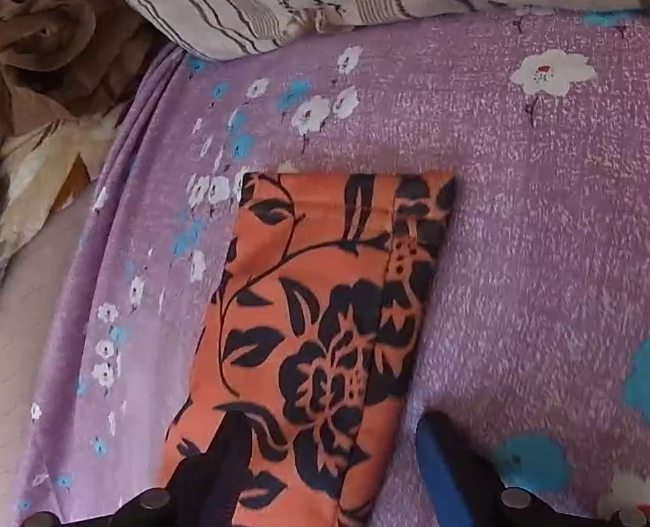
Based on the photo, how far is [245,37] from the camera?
262 millimetres

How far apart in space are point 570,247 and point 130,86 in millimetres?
406

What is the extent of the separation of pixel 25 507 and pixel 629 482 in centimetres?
61.2

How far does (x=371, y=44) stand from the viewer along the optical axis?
179 millimetres

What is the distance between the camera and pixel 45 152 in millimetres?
332

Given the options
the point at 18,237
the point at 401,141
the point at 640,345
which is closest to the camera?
the point at 640,345

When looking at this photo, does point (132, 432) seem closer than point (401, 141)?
No

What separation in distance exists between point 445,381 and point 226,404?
9.6 centimetres

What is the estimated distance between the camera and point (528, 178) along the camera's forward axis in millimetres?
107

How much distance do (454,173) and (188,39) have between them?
0.959 ft

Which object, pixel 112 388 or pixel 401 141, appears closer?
pixel 401 141

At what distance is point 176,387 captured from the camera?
9.08 inches

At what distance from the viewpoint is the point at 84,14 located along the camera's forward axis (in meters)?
0.276

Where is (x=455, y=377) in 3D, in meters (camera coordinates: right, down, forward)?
(0.038, 0.032, 0.111)

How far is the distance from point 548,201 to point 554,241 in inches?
0.47

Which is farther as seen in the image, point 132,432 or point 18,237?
point 18,237

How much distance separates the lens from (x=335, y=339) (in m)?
0.135

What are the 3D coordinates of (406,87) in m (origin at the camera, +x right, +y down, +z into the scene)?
(0.032, -0.072, 0.154)

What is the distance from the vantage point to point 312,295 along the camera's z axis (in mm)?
147

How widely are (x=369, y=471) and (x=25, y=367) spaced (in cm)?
42.5

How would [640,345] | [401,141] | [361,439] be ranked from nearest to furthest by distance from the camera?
[640,345] < [361,439] < [401,141]

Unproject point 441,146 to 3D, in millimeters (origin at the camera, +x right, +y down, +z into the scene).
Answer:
(40, -41, 134)

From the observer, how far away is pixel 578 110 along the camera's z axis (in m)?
0.098
